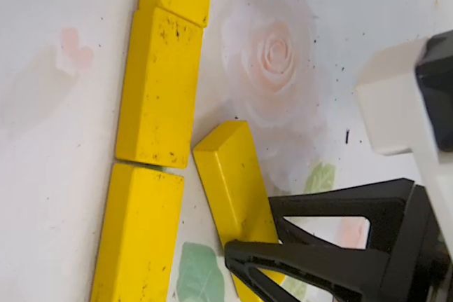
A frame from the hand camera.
Query: what is distance of the stem at <162, 85> to the camera
Report lengths in cm. Tell me briefly.
Result: 18.9 centimeters from the camera.
Query: Determine the physical width of the stem at <162, 85>. Report lengths in cm. Tell me briefly.
Result: It measures about 3.2 centimeters.
Query: Tell me the actual length of the stem at <162, 85>. Report lengths in cm. Tell me briefly.
Result: Somewhere around 5.8 centimeters.
